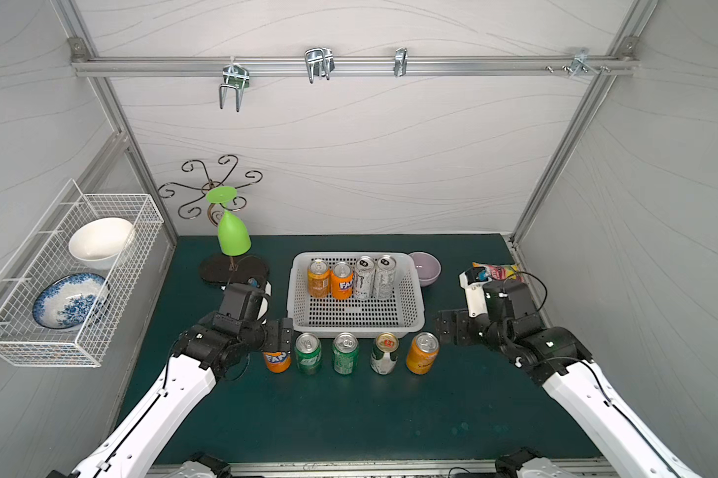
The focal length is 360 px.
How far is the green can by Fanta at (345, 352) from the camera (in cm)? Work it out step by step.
Endpoints: (345, 330), (345, 375)
Real size ≈ 11.7 cm
Size in the image = 375 - 330 = 45 px
Depth = focal length × real size / size in the image = 360 × 11.7 / 45 = 93.6 cm
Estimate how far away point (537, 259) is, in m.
1.198
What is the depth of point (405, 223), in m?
1.238
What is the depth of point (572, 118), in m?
0.960
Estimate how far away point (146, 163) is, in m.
1.037
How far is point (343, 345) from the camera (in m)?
0.860
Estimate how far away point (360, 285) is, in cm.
101.2
